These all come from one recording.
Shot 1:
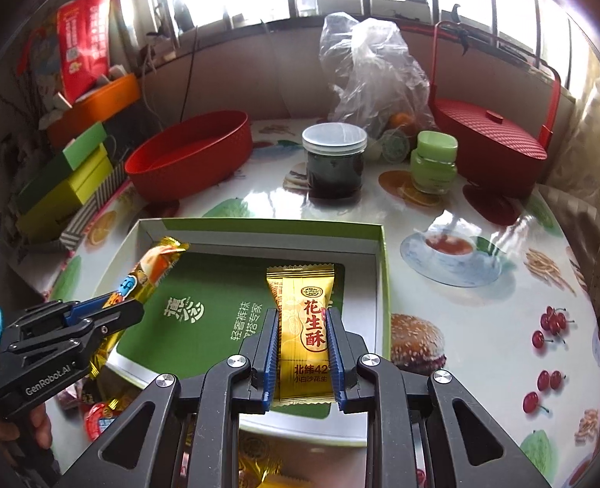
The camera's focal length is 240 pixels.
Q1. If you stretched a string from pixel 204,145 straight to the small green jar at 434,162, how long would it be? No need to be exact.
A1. Measured in 3D, the distance from pixel 204,145 to the small green jar at 434,162 is 15 inches.

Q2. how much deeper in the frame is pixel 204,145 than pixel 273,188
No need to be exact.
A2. Subtracting the depth of pixel 273,188 from that of pixel 204,145 gives 5 inches.

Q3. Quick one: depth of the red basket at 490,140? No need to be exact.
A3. The camera sees the red basket at 490,140 at a depth of 8 inches.

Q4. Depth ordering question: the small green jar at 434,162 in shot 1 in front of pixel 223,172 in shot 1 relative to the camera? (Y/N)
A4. Y

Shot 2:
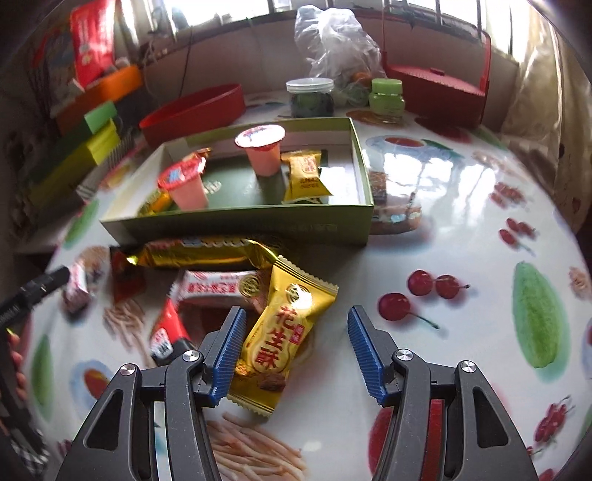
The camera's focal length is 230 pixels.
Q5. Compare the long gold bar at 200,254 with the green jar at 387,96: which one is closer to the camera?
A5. Of the long gold bar at 200,254 and the green jar at 387,96, the shallower in depth is the long gold bar.

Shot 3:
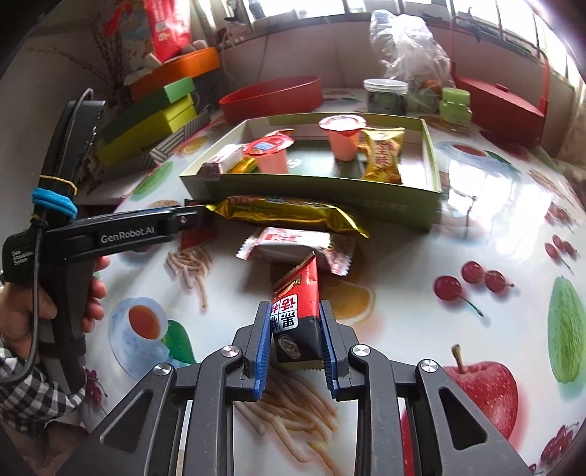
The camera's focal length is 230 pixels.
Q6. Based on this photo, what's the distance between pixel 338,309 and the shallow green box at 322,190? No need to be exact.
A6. Between pixel 338,309 and the shallow green box at 322,190, the distance is 3 inches.

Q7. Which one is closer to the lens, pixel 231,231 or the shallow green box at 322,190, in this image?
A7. For pixel 231,231 versus the shallow green box at 322,190, closer to the camera is the shallow green box at 322,190.

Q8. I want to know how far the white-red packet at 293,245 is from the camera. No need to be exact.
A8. Measured from the camera, the white-red packet at 293,245 is 6 inches away.

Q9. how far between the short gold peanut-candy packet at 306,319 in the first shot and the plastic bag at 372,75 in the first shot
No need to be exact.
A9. The real-world distance between the short gold peanut-candy packet at 306,319 in the first shot and the plastic bag at 372,75 in the first shot is approximately 11 inches.

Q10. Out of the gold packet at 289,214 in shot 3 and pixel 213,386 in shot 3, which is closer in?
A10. Between pixel 213,386 in shot 3 and the gold packet at 289,214 in shot 3, the nearer to the camera turns out to be pixel 213,386 in shot 3.

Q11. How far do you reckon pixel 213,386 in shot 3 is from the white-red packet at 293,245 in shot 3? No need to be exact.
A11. The 3D distance between pixel 213,386 in shot 3 and the white-red packet at 293,245 in shot 3 comes to 4 inches.

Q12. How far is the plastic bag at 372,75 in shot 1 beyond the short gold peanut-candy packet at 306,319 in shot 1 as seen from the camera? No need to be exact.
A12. The depth of the plastic bag at 372,75 in shot 1 exceeds that of the short gold peanut-candy packet at 306,319 in shot 1 by 5 inches.

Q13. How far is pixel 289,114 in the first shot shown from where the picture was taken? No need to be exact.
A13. The range from the camera to pixel 289,114 in the first shot shown is 18 inches.

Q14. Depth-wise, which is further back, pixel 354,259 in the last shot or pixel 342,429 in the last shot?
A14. Between pixel 354,259 in the last shot and pixel 342,429 in the last shot, the one lying at greater depth is pixel 354,259 in the last shot.

